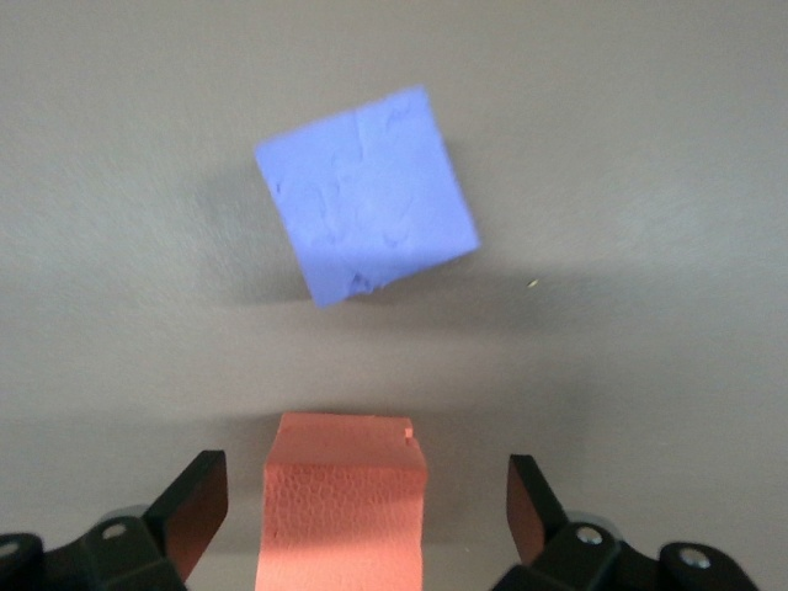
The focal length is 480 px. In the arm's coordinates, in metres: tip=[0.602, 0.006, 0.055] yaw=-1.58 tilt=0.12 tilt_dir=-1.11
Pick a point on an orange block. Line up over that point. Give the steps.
Orange block: pixel (346, 474)
Where the gripper would land: (367, 477)
Gap right in the picture: about -0.007 m
Gap up in the picture: about 0.001 m
Picture right, in the arm's axes = (cos(yaw), sin(yaw)) = (cos(-1.58), sin(-1.58)) = (-0.009, -1.000)
Picture up, in the arm's axes = (-sin(yaw), cos(yaw)) = (1.000, -0.009)
Move = gap right * picture right + gap up * picture up = -0.007 * (-0.009, -1.000) + 0.001 * (1.000, -0.009) = (0.001, 0.007) m
Goal = tip + move = (0.602, 0.006) + (0.001, 0.007) = (0.603, 0.013) m
Length of the move = sqrt(0.001^2 + 0.007^2) = 0.007 m
Lined up to begin with (within 0.02 m)? 0.007 < 0.02, so yes
